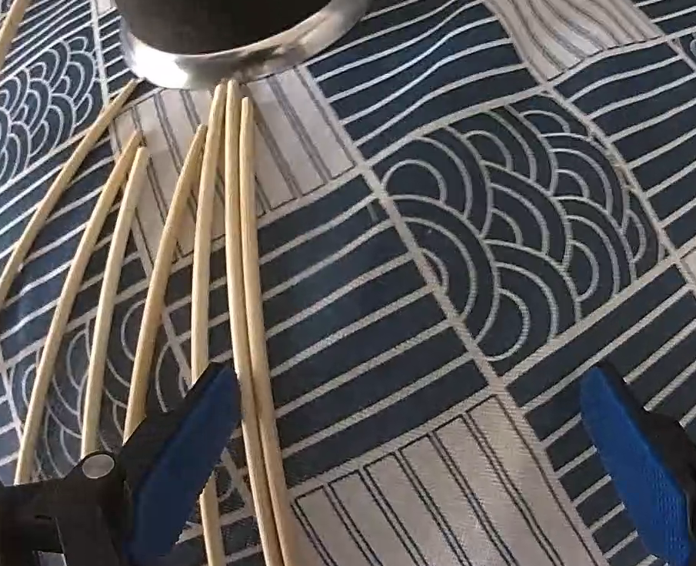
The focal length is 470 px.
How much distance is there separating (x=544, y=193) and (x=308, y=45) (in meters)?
0.099

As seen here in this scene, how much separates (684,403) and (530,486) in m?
0.053

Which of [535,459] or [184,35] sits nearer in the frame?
[535,459]

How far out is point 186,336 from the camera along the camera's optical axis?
5.26 inches

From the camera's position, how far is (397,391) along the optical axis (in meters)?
0.123

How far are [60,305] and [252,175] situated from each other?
8.0 centimetres

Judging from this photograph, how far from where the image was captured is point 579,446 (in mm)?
112

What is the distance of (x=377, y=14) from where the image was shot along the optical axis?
16.2cm

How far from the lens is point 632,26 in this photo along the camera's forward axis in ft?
0.493

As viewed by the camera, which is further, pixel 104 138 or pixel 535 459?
pixel 104 138

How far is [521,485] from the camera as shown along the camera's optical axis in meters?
0.112

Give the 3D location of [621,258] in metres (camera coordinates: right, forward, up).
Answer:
(0.082, 0.125, 0.006)

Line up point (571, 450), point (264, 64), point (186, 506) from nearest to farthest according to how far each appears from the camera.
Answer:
point (186, 506), point (571, 450), point (264, 64)

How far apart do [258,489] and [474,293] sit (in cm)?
8.0

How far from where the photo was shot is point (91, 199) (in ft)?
0.498

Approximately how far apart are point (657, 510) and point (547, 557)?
0.171 ft

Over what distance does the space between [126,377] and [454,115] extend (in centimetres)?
13.3

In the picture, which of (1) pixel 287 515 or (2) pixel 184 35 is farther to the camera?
(2) pixel 184 35

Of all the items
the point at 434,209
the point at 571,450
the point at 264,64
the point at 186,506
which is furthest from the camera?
the point at 264,64

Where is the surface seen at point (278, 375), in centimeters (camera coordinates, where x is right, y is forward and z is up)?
(-1.9, 12.8, -2.5)

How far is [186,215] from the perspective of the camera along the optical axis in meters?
0.145

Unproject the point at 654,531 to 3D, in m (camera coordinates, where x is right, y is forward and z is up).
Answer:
(0.053, 0.064, -0.047)

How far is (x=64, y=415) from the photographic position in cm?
13.1
